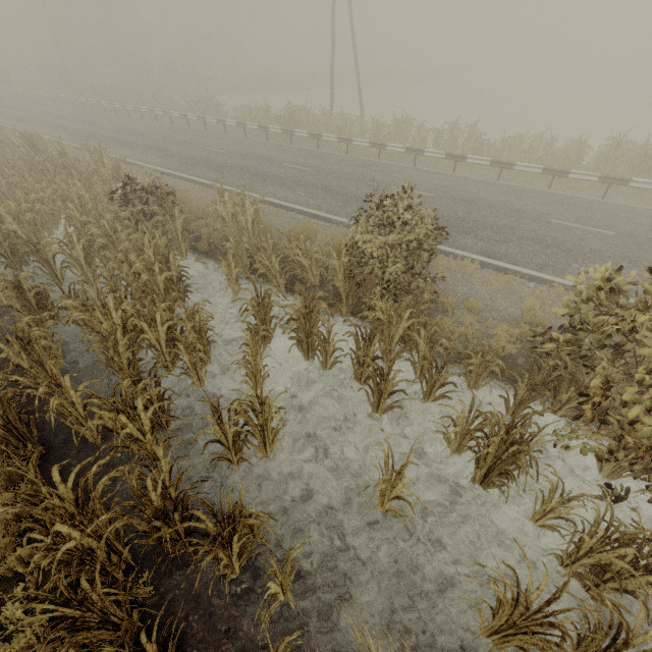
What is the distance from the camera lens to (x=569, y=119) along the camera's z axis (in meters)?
30.1

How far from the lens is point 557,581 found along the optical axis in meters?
4.16

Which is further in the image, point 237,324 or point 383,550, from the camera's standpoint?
point 237,324

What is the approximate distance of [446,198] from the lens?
12.4m

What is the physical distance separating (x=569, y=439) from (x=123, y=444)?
6569mm

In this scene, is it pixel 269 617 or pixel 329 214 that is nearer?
pixel 269 617

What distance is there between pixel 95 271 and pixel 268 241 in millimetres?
4725

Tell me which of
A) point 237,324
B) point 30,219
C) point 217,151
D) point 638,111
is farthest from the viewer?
point 638,111

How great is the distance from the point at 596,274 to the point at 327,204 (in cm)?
943

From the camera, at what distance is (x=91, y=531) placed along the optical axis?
3.52 meters

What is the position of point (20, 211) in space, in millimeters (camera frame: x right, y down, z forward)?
(-8723, -3277, 9320)

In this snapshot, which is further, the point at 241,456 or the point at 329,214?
the point at 329,214

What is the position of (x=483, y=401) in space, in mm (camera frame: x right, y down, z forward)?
(3018, 1455, 6250)

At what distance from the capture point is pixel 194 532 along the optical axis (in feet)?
12.0

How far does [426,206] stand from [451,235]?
227 centimetres

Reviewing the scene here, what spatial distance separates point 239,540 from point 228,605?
909 mm

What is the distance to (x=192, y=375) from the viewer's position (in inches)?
241

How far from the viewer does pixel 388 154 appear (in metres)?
18.1

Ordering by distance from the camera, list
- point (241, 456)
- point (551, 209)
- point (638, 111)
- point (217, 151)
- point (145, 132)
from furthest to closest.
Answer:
point (638, 111) > point (145, 132) > point (217, 151) > point (551, 209) > point (241, 456)
